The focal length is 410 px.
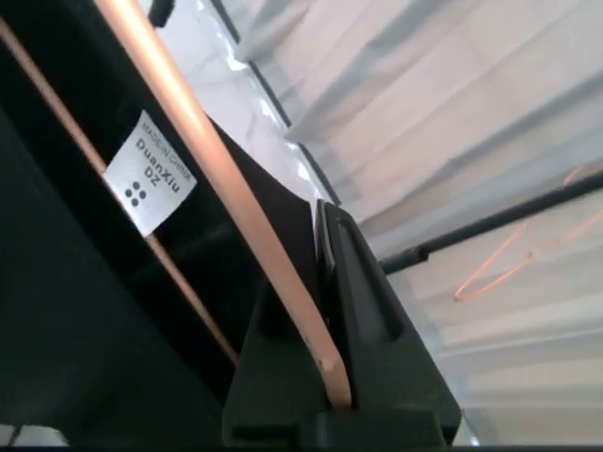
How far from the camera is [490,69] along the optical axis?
3.748 ft

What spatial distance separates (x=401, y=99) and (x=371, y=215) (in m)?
0.414

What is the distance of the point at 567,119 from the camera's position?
1.043 m

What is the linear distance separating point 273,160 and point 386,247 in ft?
1.767

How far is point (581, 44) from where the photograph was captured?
963 mm

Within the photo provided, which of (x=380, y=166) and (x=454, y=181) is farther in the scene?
(x=380, y=166)

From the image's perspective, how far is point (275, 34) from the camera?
1555 mm

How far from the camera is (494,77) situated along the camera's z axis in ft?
3.753

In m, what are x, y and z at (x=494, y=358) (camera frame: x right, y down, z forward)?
(0.647, 0.446, 1.397)

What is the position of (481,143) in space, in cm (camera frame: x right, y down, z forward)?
(52.1, -23.9, 120.7)

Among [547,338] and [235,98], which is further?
[235,98]

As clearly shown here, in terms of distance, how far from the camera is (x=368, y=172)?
61.42 inches

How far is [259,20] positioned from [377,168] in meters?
0.722

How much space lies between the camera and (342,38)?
140.3cm

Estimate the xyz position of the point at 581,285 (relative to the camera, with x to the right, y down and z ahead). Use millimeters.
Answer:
(761, 163, 1142)

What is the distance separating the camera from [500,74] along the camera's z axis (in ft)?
3.702

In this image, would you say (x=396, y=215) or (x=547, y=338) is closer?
(x=547, y=338)

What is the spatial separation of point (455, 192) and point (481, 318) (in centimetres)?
45.2

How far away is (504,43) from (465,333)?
37.15 inches

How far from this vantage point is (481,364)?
1438 millimetres

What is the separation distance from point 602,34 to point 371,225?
852mm
